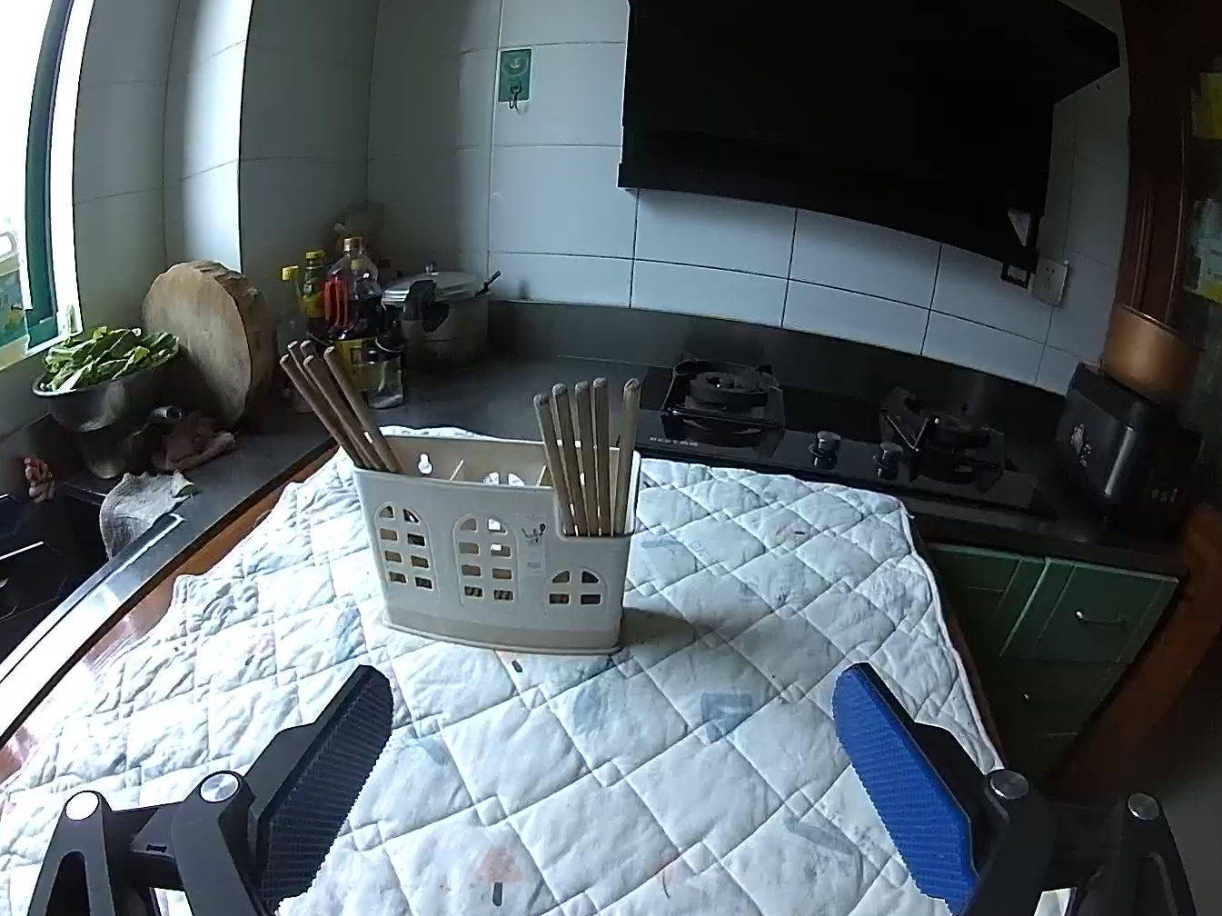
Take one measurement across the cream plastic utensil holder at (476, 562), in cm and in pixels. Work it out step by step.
Actual size ≈ 15.5 cm
Edge pixels: (485, 646), (495, 439)
Size in pixels = sqrt((495 - 485)^2 + (646 - 439)^2) = 207 px
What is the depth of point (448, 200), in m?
1.084
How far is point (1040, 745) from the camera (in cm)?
88.1
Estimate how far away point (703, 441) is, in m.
0.830
